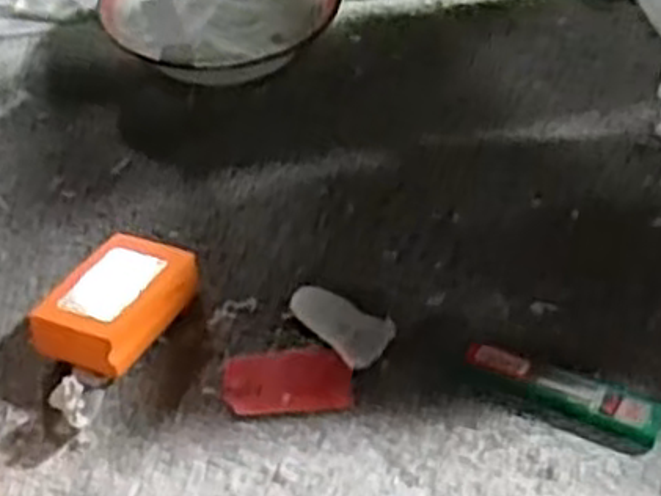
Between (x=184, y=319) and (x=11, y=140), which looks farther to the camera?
(x=11, y=140)

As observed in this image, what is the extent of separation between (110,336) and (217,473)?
0.333 ft

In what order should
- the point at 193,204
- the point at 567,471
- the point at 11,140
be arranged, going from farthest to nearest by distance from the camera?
the point at 11,140, the point at 193,204, the point at 567,471

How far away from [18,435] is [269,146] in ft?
0.980

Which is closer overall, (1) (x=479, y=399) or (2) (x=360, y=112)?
(1) (x=479, y=399)

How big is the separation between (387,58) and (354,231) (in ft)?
0.716

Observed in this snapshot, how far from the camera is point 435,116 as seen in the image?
789mm

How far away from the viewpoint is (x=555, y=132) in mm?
765

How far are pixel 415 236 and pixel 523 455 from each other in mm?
187

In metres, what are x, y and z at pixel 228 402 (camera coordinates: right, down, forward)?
(-0.056, 0.085, 0.567)

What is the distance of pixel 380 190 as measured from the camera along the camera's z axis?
28.20 inches

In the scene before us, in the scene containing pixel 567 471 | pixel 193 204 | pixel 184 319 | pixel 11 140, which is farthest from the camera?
pixel 11 140

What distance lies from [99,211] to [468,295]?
0.853 feet

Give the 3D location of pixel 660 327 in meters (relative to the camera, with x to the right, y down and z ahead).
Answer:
(0.187, 0.046, 0.609)

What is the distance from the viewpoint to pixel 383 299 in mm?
632

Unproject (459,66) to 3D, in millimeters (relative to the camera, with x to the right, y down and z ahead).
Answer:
(101, -143, 840)

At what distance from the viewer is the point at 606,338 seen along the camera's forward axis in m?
0.604

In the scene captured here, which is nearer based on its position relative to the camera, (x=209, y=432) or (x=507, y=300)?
(x=209, y=432)

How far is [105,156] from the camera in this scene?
29.91 inches

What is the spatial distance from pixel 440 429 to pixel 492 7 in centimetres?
47.4

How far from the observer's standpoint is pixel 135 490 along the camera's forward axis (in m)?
0.524

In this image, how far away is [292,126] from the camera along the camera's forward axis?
0.781 metres

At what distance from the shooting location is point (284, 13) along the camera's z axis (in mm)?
831
